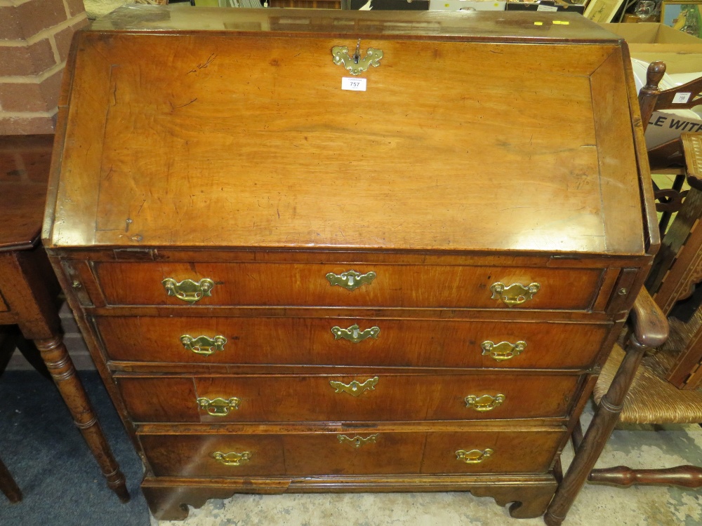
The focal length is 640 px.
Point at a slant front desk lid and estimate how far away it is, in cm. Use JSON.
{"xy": [347, 132], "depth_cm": 99.7}
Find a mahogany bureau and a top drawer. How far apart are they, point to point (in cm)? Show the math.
Mahogany bureau: pixel (347, 242), depth ≈ 93.9 cm
Top drawer: pixel (347, 287), depth ≈ 98.5 cm
Offset across the image ≈ 6.8 cm
Depth offset = 98.5 - 93.9 = 4.6 cm
Straight-line distance = √(offset across the image² + depth offset²) = √(6.8² + 4.6²) = 8.2 cm
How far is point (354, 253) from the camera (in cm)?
95.0
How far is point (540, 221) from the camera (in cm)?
96.3
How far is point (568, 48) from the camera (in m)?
1.023
